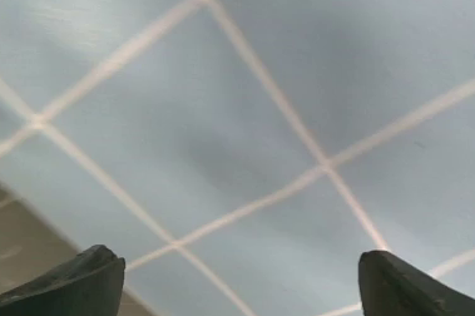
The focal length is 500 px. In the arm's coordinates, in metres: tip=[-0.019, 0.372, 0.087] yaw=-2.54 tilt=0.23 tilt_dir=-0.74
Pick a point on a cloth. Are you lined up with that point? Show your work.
Cloth: at (245, 99)
Where the gripper would land: (250, 156)
Error right in the picture ≈ -0.003 m
Error up in the picture ≈ 0.025 m
Picture right, in the arm's axes = (cos(yaw), sin(yaw)) = (cos(-2.54), sin(-2.54)) = (-0.824, -0.566)
Picture up, in the arm's axes = (-sin(yaw), cos(yaw)) = (0.566, -0.824)
Move = error right × picture right + error up × picture up = -0.003 × (-0.824, -0.566) + 0.025 × (0.566, -0.824) = (0.017, -0.019) m
Goal = tip + move = (-0.019, 0.372) + (0.017, -0.019) = (-0.002, 0.353) m
Length of the move = √(0.017² + (-0.019)²) = 0.025 m
Lined up (within 0.02 m)? 0.025 ≥ 0.02, so no
